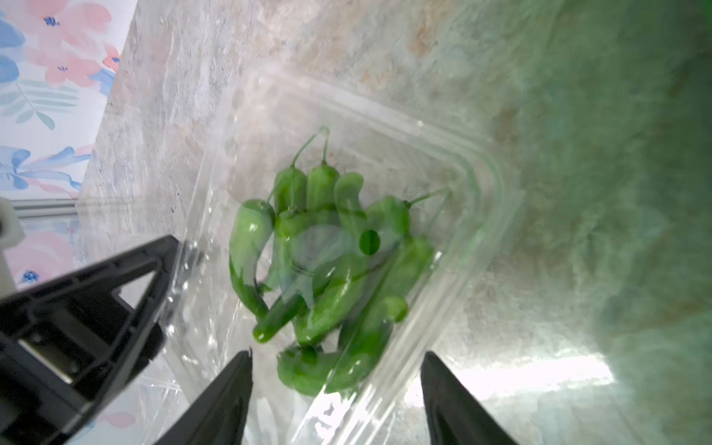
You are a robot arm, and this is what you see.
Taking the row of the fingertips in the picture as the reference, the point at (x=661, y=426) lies below it.
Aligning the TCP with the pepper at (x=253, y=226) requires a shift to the left.
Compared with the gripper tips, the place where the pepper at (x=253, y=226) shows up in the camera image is higher.
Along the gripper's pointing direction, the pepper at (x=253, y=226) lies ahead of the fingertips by 59 mm.
